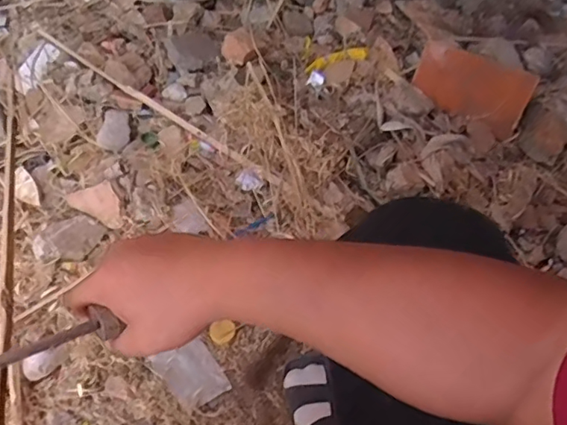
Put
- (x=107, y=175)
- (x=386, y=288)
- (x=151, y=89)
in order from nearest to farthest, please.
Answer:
(x=386, y=288)
(x=107, y=175)
(x=151, y=89)

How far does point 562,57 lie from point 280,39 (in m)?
0.58

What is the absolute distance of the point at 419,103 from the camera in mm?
959

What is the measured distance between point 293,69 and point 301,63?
48mm

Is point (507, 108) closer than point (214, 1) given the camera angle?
Yes

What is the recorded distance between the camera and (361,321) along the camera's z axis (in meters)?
0.34

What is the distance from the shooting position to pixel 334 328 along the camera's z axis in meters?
0.34

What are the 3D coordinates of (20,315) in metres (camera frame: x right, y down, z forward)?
(-0.381, 0.150, 0.770)

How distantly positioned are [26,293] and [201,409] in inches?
12.13

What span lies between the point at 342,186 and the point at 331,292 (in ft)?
1.77

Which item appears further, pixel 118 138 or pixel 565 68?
pixel 565 68

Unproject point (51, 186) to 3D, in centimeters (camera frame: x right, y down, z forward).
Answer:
(-38.3, -4.3, 88.2)

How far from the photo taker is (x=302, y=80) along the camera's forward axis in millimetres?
1045

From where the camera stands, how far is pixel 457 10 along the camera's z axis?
1.18m

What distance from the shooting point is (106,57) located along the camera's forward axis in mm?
996

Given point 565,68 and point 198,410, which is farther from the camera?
point 565,68

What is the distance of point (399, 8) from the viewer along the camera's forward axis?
1.16m

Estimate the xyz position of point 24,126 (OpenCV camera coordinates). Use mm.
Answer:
(-464, -154, 956)

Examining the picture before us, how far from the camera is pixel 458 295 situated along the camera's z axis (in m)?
0.32

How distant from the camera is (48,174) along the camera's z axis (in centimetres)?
89.0

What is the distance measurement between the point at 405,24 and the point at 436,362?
962 mm

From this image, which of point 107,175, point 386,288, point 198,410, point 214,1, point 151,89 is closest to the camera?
point 386,288

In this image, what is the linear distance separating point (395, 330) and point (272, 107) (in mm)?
626
